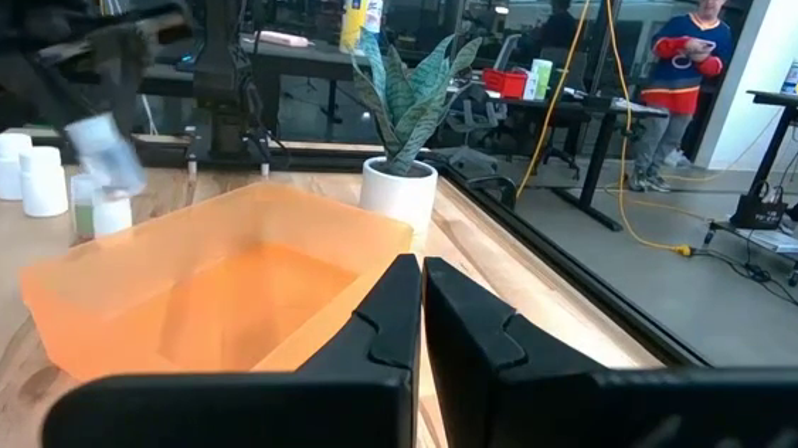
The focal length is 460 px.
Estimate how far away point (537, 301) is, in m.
0.46
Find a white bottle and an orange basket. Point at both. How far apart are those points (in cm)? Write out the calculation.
White bottle: at (10, 143), depth ≈ 51.5 cm
Orange basket: at (218, 291), depth ≈ 40.5 cm
Offset across the image ≈ 31.2 cm
Depth offset = 51.5 - 40.5 = 11.0 cm
Distance = √(offset across the image² + depth offset²) = √(31.2² + 11.0²) = 33.1 cm
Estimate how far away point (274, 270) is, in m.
0.45
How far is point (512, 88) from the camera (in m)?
2.69
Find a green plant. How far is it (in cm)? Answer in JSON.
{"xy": [404, 94], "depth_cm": 55.0}
